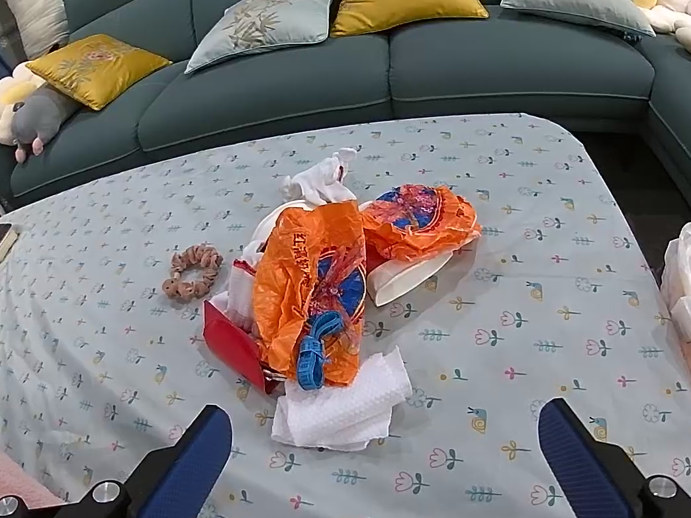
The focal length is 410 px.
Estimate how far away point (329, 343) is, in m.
0.310
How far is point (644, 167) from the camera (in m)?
1.088
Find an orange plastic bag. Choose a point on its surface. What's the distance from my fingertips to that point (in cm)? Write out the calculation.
Where the fingertips would meet: at (381, 395), depth ≈ 13.1 cm
Orange plastic bag: at (312, 266), depth ≈ 32.3 cm
Ahead = object depth - fingertip depth = 32.3 - 13.1 = 19.2 cm
Right of the fingertips ≈ -5.5 cm
Down from the fingertips ≈ -5.3 cm
Distance = √(ahead² + right² + down²) = √(19.2² + (-5.5)² + (-5.3)²) = 20.7 cm
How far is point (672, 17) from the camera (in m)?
0.886
